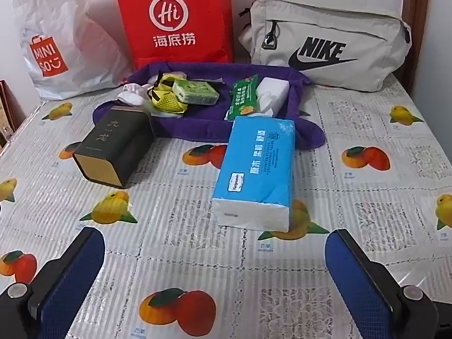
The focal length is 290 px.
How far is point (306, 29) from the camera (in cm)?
52.8
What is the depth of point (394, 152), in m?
0.41
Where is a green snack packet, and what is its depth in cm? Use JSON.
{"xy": [189, 91], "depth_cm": 50.1}
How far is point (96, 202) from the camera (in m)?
0.40
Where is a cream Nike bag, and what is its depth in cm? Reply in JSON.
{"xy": [338, 45], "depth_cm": 51.6}
